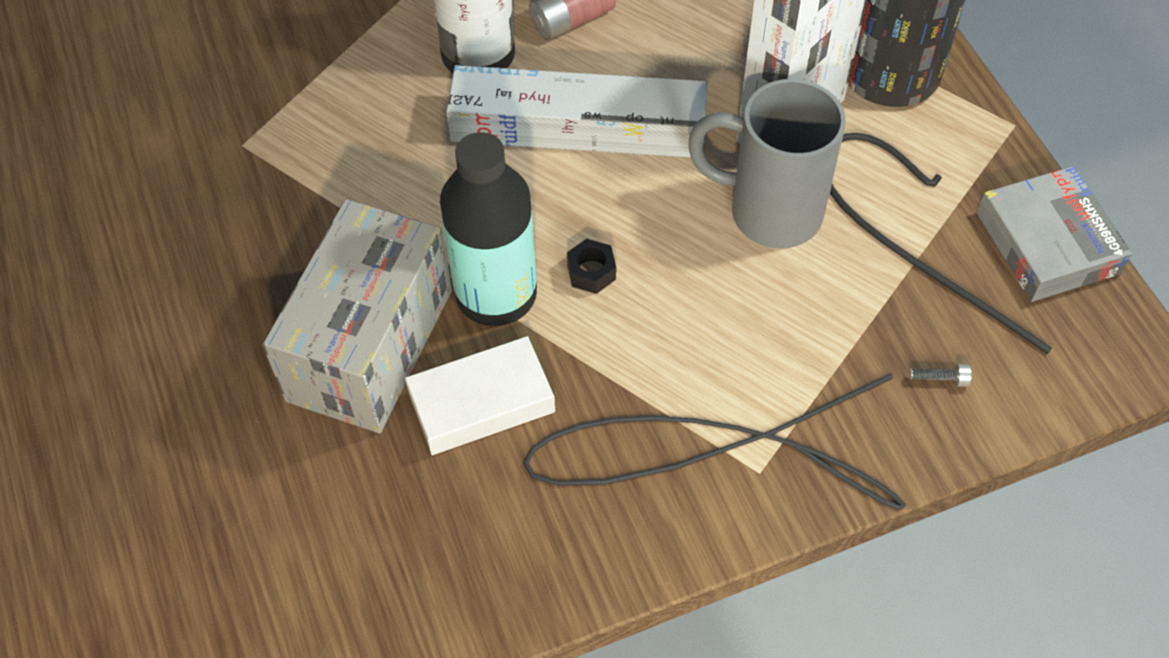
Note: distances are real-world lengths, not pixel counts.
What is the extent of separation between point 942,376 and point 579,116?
1.042 feet

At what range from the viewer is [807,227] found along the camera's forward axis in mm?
982

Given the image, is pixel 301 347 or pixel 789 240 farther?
pixel 789 240

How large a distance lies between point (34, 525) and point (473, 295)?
0.318m

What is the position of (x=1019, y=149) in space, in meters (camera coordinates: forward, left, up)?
(1.042, -0.325, 0.134)

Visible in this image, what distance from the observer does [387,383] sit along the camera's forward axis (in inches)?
35.58

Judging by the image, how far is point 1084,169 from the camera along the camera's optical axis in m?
2.141

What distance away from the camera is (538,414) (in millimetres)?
923

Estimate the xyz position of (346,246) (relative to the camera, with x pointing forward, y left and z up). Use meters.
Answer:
(0.908, 0.156, 0.054)

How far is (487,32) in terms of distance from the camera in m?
1.041

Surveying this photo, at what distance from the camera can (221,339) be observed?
0.962 metres

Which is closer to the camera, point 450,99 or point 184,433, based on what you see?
point 184,433

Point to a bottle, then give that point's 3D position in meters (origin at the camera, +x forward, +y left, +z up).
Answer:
(488, 233), at (0.871, 0.060, 0.060)

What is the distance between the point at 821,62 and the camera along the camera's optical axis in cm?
98.2

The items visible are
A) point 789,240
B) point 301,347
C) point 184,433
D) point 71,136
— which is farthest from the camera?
point 71,136

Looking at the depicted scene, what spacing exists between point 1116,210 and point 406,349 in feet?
4.953

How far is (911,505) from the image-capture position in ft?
2.927

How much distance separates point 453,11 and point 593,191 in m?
0.167
